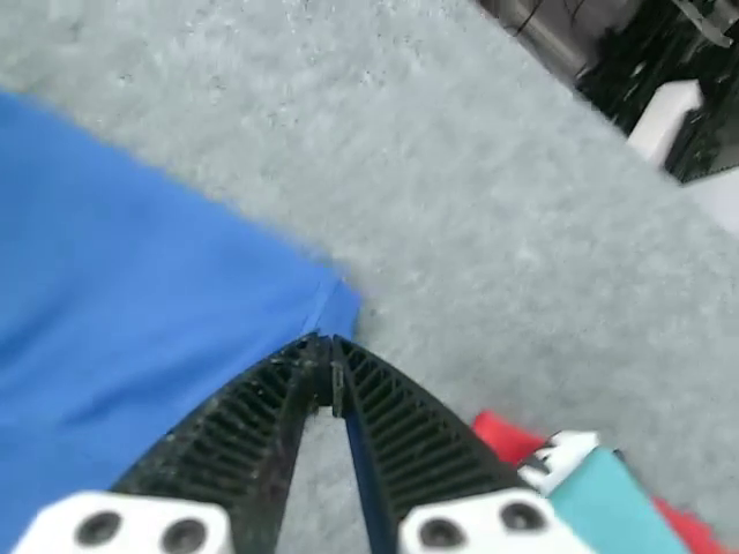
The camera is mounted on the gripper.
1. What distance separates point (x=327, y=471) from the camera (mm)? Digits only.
267
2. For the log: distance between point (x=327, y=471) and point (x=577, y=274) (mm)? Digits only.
186
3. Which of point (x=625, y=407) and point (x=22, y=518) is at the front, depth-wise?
point (x=22, y=518)
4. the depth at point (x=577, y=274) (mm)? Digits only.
318
